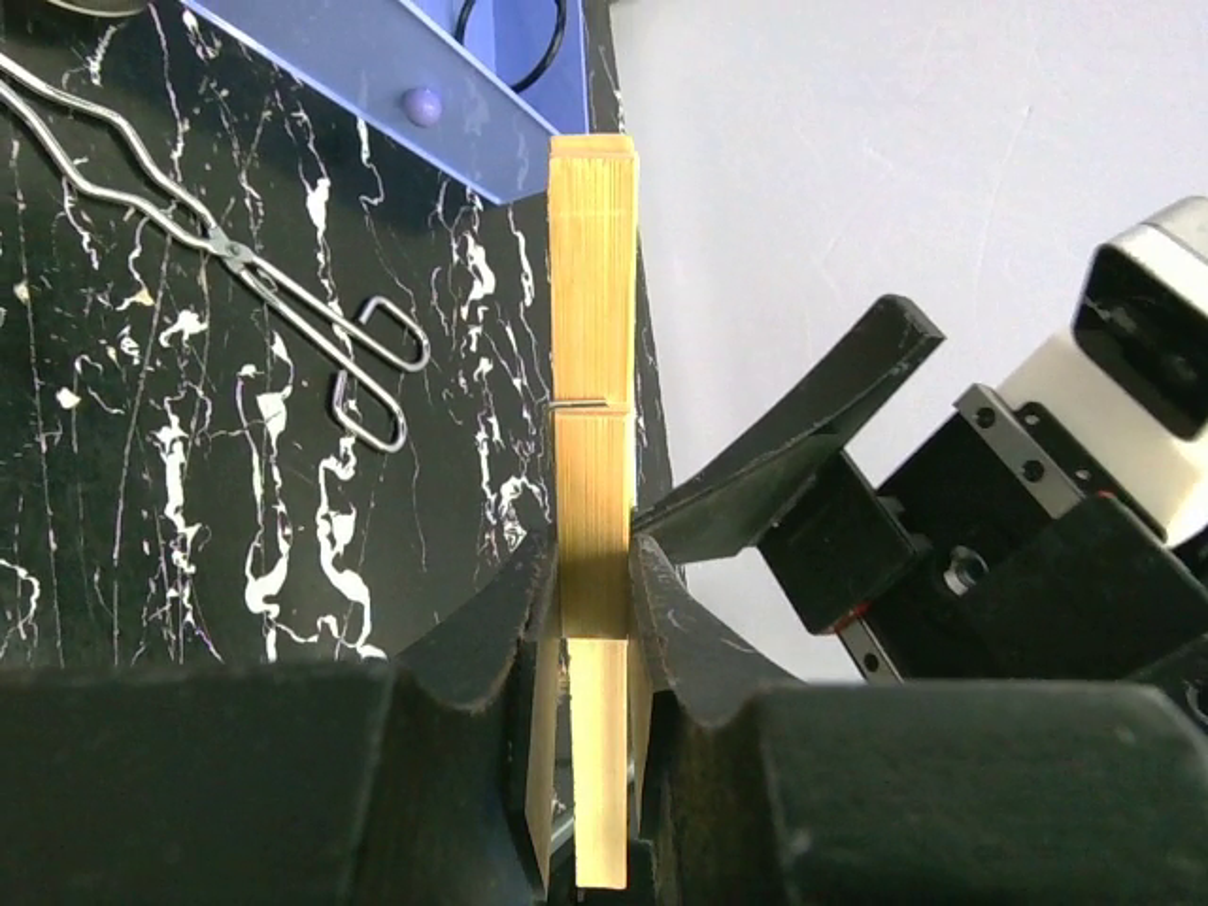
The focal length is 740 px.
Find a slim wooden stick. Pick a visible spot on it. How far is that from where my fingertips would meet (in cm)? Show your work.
Where the fingertips would meet: pixel (597, 555), depth ≈ 14.9 cm
Slim wooden stick: pixel (593, 168), depth ≈ 10.3 cm
Ahead = object depth − fingertip depth = 10.3 − 14.9 = -4.6 cm
Right of the fingertips ≈ 0.0 cm
Down from the fingertips ≈ -6.0 cm
Total distance = √(ahead² + right² + down²) = √((-4.6)² + 0.0² + (-6.0)²) = 7.6 cm
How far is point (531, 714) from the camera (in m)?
0.084
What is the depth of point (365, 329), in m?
0.369
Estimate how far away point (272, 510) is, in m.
0.309
